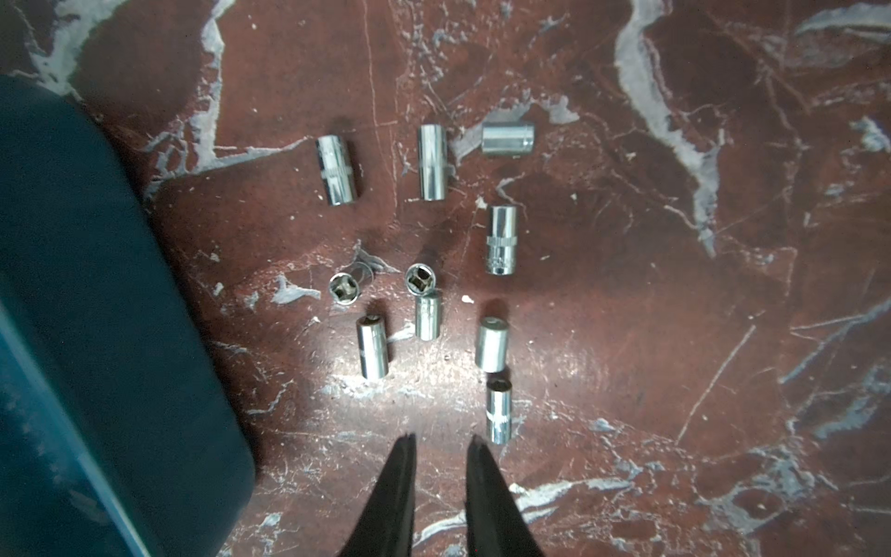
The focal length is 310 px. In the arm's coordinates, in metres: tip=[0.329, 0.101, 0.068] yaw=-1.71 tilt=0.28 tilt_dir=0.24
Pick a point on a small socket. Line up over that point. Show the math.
Small socket: pixel (493, 327)
Where the gripper would land: (453, 359)
Offset right in the image: about 0.018 m
Offset up in the image: about 0.020 m
Image right, in the arm's axes = (cos(yaw), sin(yaw)) = (cos(-1.71), sin(-1.71)) = (-0.139, -0.990)
Image up, in the arm's axes = (-sin(yaw), cos(yaw)) = (0.990, -0.139)
Move = offset right * image right + offset up * image up = 0.018 * (-0.139, -0.990) + 0.020 * (0.990, -0.139) = (0.017, -0.021) m
New position = tip + move = (0.329, 0.101) + (0.017, -0.021) = (0.346, 0.080) m
Length of the move = sqrt(0.017^2 + (-0.021)^2) = 0.027 m
Already lined up (within 0.02 m)? 0.027 >= 0.02, so no
